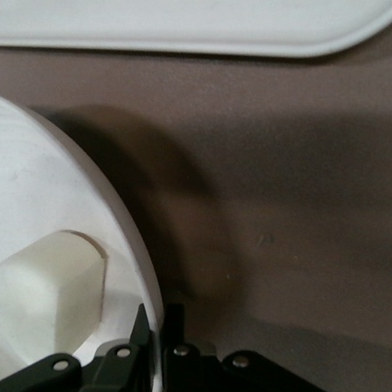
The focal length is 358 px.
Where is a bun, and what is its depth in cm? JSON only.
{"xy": [49, 285], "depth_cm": 14.4}
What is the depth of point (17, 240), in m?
0.21
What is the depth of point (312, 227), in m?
0.13
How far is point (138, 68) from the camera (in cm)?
15.6
